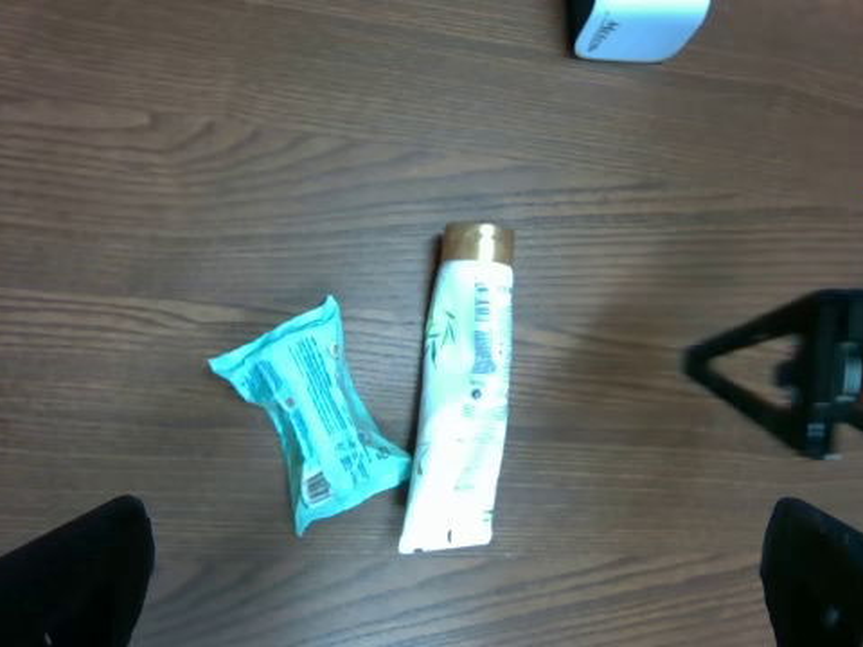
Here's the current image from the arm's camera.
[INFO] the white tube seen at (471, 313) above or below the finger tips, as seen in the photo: above
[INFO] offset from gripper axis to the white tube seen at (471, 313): right 15 mm / down 83 mm
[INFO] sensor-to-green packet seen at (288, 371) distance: 351 mm
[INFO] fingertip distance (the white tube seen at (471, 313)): 275 mm
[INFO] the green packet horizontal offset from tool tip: left 95 mm
